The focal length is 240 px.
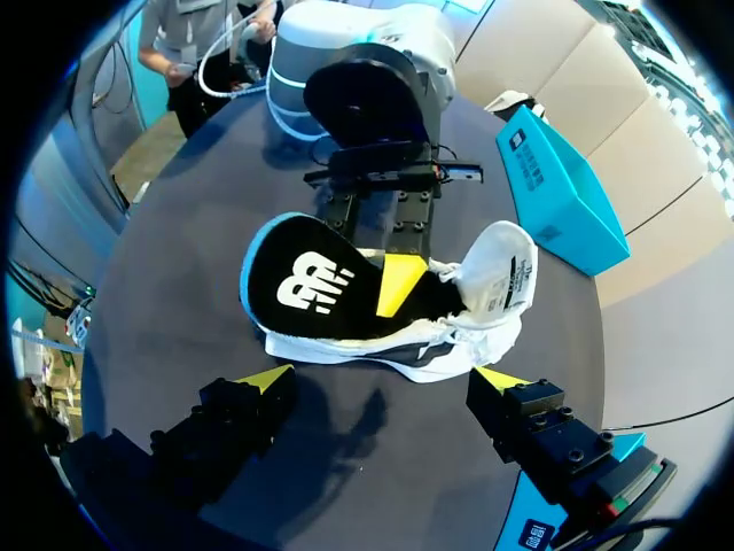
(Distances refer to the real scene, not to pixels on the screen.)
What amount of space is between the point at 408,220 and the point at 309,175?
0.322ft

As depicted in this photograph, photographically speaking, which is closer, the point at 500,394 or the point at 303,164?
the point at 500,394

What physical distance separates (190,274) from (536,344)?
1.585 feet

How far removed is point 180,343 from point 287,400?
7.53 inches

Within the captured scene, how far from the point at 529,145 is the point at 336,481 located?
662 mm

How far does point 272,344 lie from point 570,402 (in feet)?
1.597

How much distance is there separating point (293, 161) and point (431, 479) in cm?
45.5

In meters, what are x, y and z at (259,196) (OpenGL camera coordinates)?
(-0.159, 0.110, -0.268)

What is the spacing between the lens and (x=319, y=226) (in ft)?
0.338

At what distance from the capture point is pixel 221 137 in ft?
0.932

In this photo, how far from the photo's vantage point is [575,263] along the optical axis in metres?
0.426

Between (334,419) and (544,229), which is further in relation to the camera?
(544,229)

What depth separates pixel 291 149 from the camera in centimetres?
31.2

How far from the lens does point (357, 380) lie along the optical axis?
0.751 feet

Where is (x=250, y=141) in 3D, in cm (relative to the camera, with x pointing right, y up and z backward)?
(-21.3, 22.5, -29.6)

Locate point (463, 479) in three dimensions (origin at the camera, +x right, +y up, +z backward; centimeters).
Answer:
(10.0, -24.4, -21.3)

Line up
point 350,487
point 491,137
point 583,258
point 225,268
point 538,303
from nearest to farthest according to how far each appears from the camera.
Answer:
point 350,487, point 225,268, point 538,303, point 583,258, point 491,137

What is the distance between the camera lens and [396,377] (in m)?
0.242

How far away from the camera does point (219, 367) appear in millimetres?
189

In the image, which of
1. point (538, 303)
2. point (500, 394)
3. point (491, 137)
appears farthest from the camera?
point (491, 137)

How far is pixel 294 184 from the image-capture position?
290 mm

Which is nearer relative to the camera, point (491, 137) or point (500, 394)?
point (500, 394)

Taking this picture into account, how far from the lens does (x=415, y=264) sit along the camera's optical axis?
13.8cm
